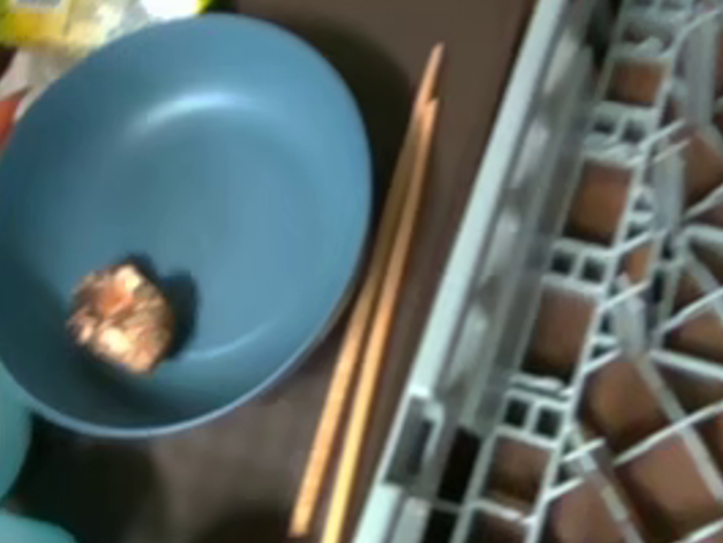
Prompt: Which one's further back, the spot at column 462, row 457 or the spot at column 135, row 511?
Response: spot at column 135, row 511

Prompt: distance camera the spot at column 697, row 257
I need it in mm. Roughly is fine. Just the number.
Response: 362

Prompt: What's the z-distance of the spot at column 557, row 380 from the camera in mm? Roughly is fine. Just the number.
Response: 370

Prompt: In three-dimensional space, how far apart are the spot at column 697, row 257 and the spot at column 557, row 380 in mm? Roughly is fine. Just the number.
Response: 77

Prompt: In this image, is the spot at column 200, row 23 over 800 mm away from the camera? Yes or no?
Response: no

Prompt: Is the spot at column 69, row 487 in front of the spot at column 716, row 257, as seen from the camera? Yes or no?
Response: no

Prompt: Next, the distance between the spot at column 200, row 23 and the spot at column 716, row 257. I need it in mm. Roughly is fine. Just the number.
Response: 263

